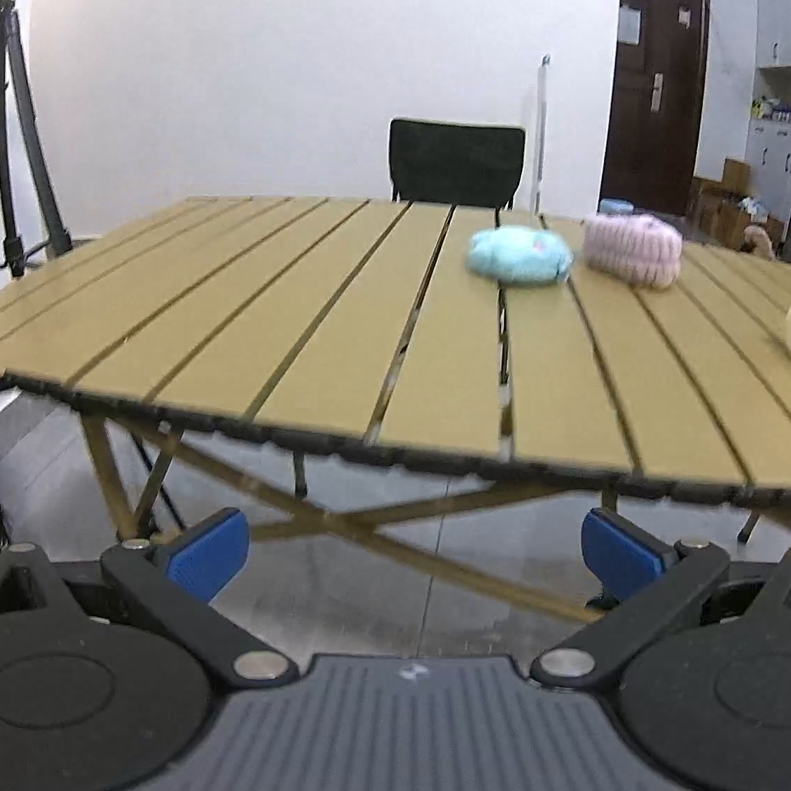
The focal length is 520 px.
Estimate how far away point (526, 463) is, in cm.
21.5
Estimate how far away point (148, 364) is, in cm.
26.8
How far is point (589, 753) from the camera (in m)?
0.043
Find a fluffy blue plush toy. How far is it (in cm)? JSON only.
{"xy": [510, 253], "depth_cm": 40.0}
